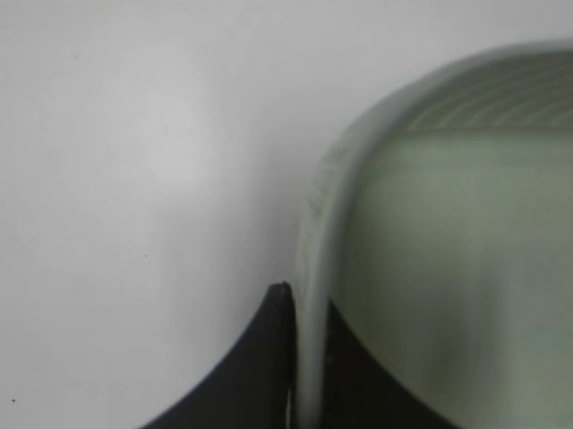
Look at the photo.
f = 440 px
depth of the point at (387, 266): 17.3 centimetres
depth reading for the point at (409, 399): 6.9 centimetres
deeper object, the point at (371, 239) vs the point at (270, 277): the point at (270, 277)
